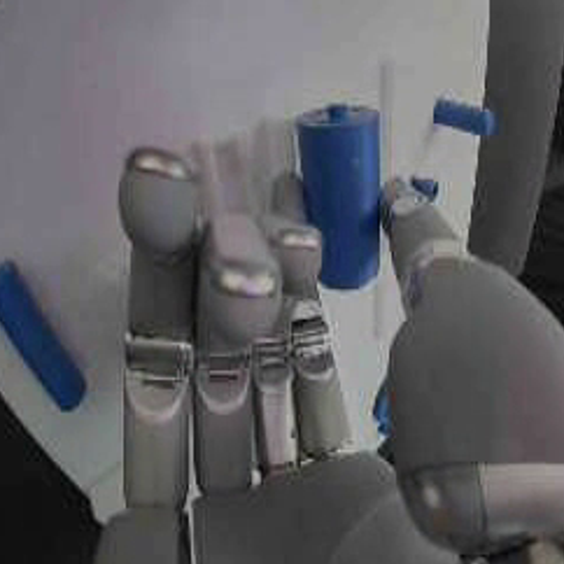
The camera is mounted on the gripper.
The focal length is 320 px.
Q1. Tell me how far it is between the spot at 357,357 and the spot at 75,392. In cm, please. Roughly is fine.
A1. Between the spot at 357,357 and the spot at 75,392, the distance is 20 cm.

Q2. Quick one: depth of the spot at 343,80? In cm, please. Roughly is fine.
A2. The estimated depth of the spot at 343,80 from the camera is 15 cm.

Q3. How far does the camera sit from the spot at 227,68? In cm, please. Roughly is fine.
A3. The camera is separated from the spot at 227,68 by 12 cm.

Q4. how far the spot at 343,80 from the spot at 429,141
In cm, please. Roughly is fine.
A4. Measured in 3D, the distance from the spot at 343,80 to the spot at 429,141 is 9 cm.

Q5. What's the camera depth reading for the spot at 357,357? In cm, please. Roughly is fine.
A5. The range from the camera to the spot at 357,357 is 25 cm.

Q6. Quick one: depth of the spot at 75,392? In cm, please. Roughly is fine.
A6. Seen from the camera, the spot at 75,392 lies at a depth of 12 cm.

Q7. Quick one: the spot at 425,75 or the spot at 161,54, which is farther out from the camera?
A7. Seen from the camera, of the spot at 161,54 and the spot at 425,75 the further one is the spot at 425,75.

